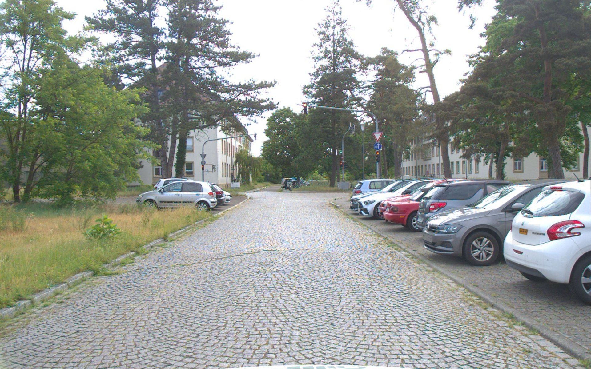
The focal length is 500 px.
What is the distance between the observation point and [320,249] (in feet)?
35.3

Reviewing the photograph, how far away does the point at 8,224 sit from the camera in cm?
1417

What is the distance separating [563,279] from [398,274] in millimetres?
2540

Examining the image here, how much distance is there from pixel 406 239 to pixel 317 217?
24.2ft

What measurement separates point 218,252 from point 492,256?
18.0ft

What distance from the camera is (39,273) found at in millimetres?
7525

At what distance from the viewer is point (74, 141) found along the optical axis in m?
21.6

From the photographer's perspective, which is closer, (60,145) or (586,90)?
(60,145)

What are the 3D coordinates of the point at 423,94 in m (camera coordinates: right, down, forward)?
(10.92, -7.34, 44.06)

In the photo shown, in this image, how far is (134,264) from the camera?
31.4 feet

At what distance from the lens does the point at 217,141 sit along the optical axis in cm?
7252

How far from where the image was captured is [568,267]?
612cm

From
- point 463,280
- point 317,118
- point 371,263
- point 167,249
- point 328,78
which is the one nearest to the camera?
point 463,280

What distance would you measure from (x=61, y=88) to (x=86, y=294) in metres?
18.6

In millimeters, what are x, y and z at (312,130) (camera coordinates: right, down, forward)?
(1637, -6398, 65179)

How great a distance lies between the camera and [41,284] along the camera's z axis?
704 centimetres

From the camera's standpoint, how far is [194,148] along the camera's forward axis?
72287 mm

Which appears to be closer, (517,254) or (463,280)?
(517,254)

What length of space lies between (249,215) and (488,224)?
543 inches

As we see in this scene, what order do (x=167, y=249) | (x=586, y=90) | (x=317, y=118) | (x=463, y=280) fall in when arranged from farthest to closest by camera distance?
(x=317, y=118) → (x=586, y=90) → (x=167, y=249) → (x=463, y=280)

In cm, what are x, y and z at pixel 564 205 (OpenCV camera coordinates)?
(342, 30, 644)

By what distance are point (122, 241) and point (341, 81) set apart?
54374 millimetres
